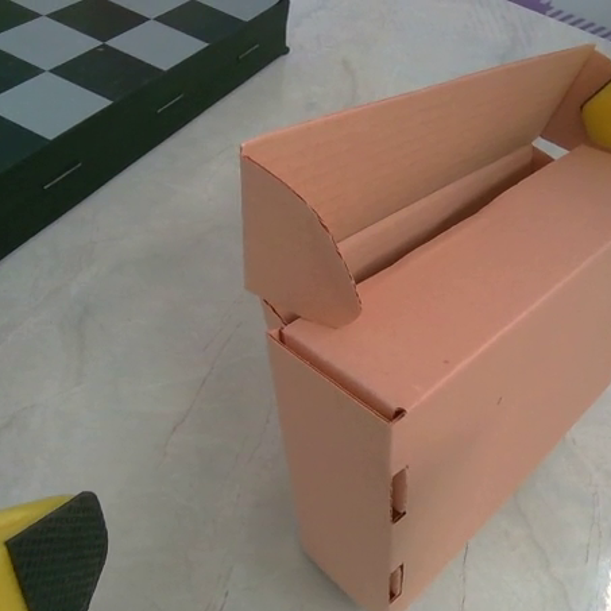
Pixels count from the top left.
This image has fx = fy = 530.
the paper box at (449, 277) lateral position vs fingertips	0.8 inches to the right.
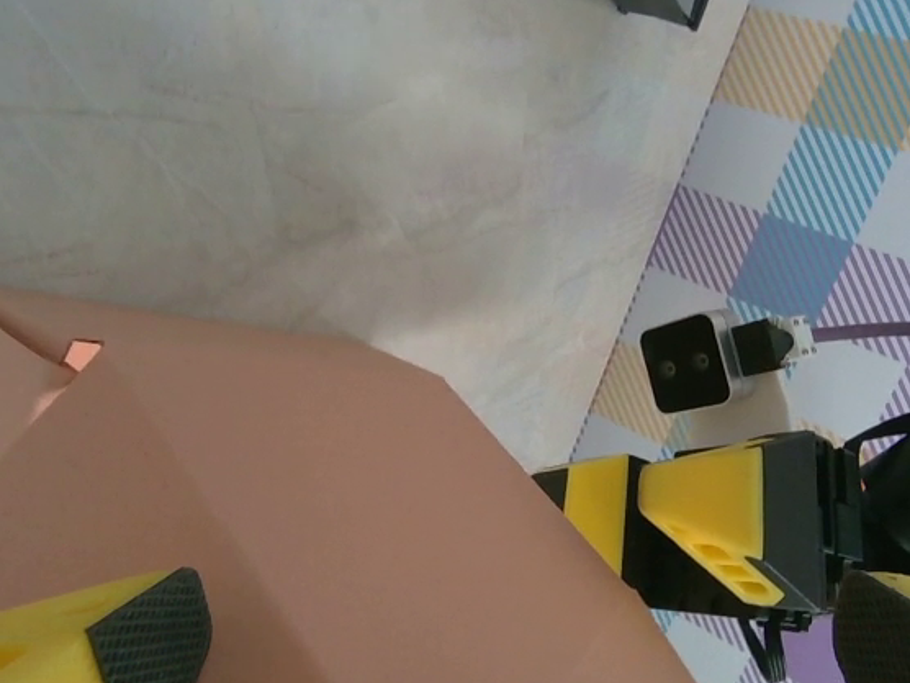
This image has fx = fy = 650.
the paper box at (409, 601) lateral position vs fingertips	0.8 inches to the left.
